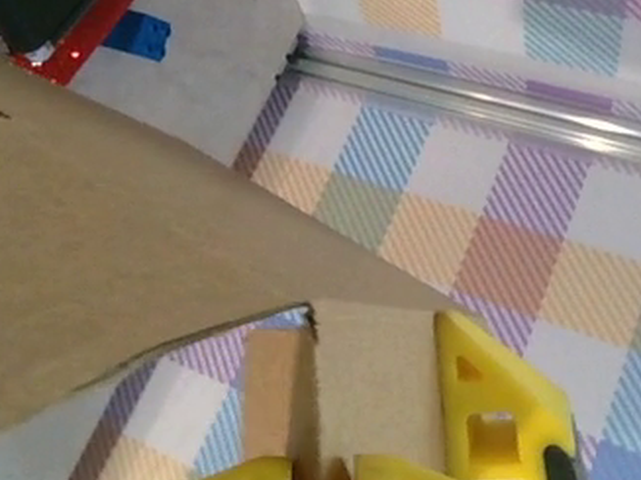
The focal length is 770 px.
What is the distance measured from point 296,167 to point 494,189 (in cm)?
22.5

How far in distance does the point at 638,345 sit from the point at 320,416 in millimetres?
701

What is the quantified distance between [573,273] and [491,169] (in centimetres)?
14.3

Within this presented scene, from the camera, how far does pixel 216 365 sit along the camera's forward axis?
814 mm

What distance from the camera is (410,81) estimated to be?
85.9 cm

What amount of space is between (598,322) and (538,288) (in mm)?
65

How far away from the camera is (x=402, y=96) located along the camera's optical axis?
866mm

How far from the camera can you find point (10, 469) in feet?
2.119

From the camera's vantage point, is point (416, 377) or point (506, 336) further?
point (506, 336)

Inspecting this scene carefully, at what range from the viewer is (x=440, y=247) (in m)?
0.805

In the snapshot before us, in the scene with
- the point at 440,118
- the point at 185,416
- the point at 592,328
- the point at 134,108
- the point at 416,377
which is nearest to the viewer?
the point at 416,377

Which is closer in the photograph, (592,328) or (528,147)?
(592,328)

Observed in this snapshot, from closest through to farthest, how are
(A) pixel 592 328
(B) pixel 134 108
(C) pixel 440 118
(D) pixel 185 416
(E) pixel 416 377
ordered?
(E) pixel 416 377, (B) pixel 134 108, (A) pixel 592 328, (D) pixel 185 416, (C) pixel 440 118

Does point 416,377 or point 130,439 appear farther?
point 130,439

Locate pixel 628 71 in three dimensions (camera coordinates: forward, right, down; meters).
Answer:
(0.707, 0.286, -0.157)

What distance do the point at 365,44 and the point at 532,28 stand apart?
0.688ft

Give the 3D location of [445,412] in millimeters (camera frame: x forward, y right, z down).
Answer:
(157, 25, 35)

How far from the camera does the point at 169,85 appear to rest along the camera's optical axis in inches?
26.63

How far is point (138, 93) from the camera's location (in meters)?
0.643

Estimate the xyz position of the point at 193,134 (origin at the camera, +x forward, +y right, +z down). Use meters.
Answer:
(0.732, -0.121, -0.101)

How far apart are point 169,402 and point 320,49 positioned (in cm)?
43.2

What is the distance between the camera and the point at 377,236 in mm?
829

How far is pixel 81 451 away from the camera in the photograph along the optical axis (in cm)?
73.0
